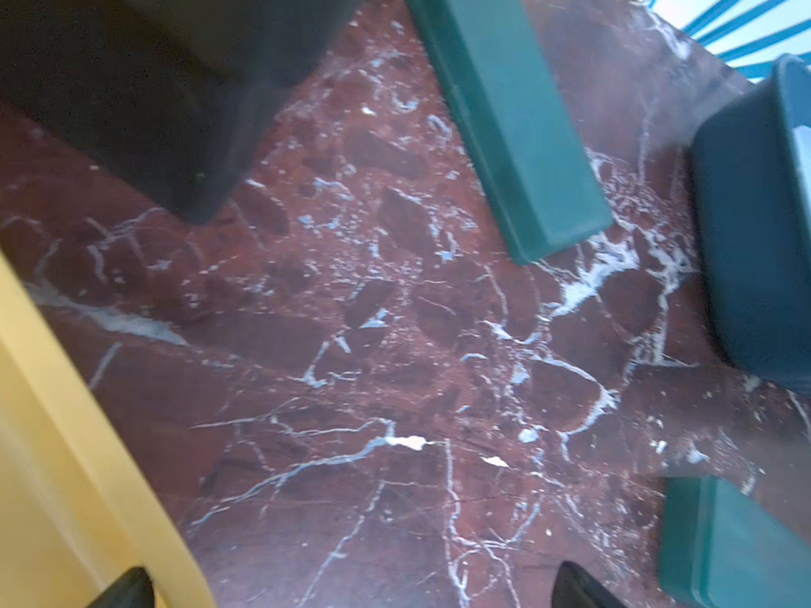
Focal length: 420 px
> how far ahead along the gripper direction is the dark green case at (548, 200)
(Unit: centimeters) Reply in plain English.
The axial distance from the jaws to the dark green case at (548, 200) is 18.7 centimeters.
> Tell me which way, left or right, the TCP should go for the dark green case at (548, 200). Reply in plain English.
For alignment with the dark green case at (548, 200), the direction of travel is right.
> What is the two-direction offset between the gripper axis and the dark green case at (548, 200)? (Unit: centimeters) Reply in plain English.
The sideways and vertical offset from the gripper's axis to the dark green case at (548, 200) is 11.2 centimeters to the right and 4.6 centimeters up.
